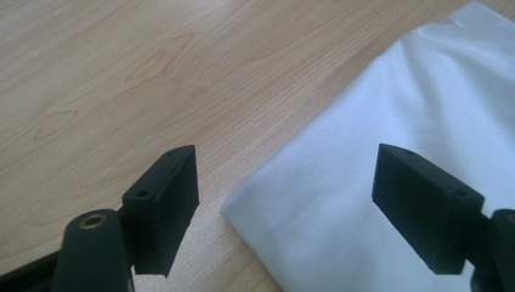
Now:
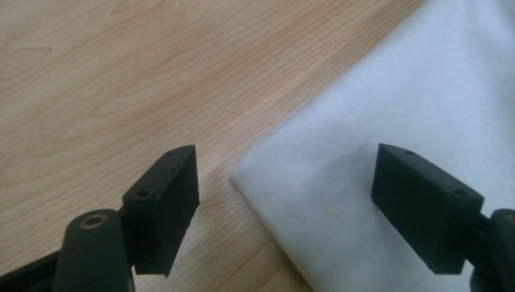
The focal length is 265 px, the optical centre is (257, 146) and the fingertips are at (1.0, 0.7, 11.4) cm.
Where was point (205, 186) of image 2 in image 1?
[202, 218]
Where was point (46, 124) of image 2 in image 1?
[75, 173]
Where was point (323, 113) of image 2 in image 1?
[286, 159]
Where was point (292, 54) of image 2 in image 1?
[268, 108]
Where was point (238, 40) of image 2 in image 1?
[225, 99]
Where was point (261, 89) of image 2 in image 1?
[245, 138]
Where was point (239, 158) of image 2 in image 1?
[228, 194]
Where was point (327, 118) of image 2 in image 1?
[289, 163]
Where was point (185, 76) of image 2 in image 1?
[184, 129]
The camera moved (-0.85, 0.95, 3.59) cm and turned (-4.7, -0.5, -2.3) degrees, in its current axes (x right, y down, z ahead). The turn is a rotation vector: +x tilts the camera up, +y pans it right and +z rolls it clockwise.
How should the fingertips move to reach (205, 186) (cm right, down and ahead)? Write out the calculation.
Same point in image 1: (202, 218)
Lens distortion: small
With the camera's turn undone = (202, 218) rotated by (4.7, 0.5, 2.3) degrees = (203, 193)
Parallax in y = 193 - 186 = 7 px, too small to triangulate
Depth by eye ≈ 12.1 cm
Right of the camera = (x - centre x) · depth / focal length = (205 - 257) · 12.1 / 265 = -2.4 cm
Down from the camera = (y - centre y) · depth / focal length = (186 - 146) · 12.1 / 265 = 1.8 cm
Offset = (right, down, depth) - fingertips = (-2.4, 1.8, 12.1) - (1.0, 0.7, 11.4) = (-3.4, 1.1, 0.7) cm
Between the fingers? maybe
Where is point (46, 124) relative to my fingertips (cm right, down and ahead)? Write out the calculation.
Same point in image 1: (75, 173)
Lens distortion: small
With the camera's turn undone = (75, 173) rotated by (4.7, 0.5, 2.3) degrees = (79, 144)
Parallax in x = 79 - 46 = 33 px
Pixels from centre = 79 - 257 = -178 px
Depth = (focal length · move right - pixels from centre · move ahead) / parallax = (265 · (-0.85) - (-178) · 3.59) / 33 = (-225.25 - (-639.02)) / 33 = 413.77 / 33 = 12.5 cm
Right of the camera ≈ -10.1 cm
Down from the camera ≈ -1.0 cm
Offset = (right, down, depth) - fingertips = (-10.1, -1.0, 12.5) - (1.0, 0.7, 11.4) = (-11.1, -1.7, 1.1) cm
Between the fingers? no
